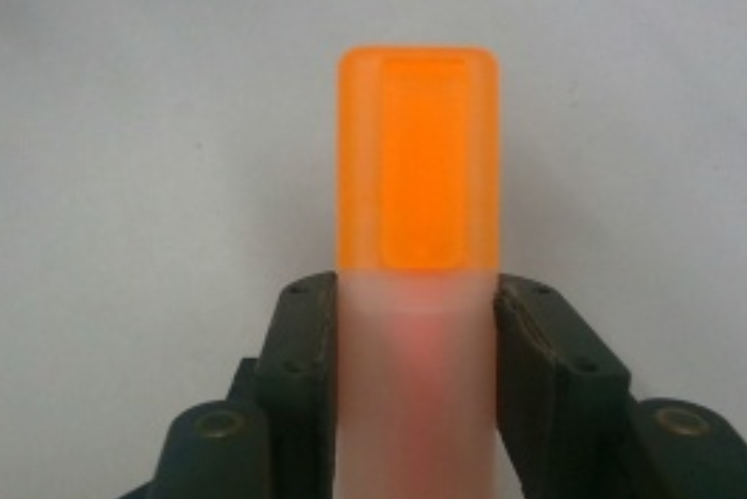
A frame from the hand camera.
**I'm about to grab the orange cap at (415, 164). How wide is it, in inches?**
0.9in

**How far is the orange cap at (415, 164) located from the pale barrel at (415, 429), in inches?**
1.4in

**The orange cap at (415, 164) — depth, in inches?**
3.3in

